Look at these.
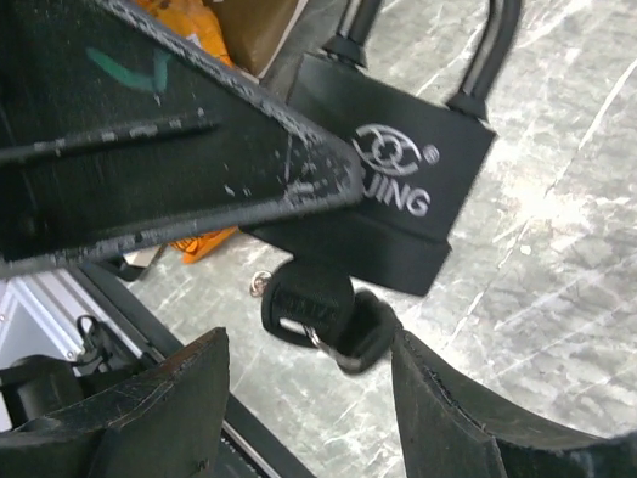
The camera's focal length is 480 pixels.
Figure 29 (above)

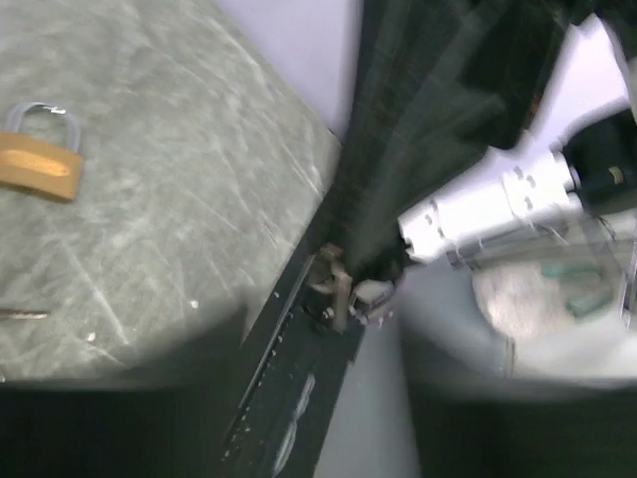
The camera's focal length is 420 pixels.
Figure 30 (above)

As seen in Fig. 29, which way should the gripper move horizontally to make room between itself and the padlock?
left

